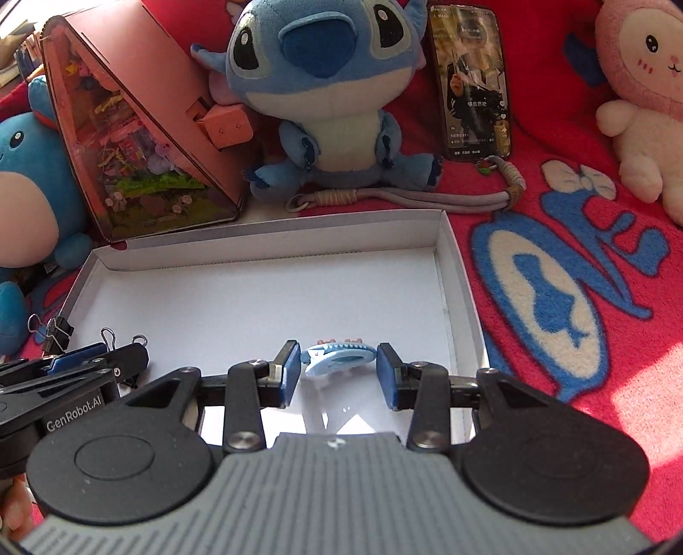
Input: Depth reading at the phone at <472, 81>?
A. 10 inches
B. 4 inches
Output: A
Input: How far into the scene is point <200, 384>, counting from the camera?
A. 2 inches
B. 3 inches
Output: B
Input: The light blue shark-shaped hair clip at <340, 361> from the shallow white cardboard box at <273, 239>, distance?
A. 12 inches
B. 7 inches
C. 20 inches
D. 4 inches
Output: D
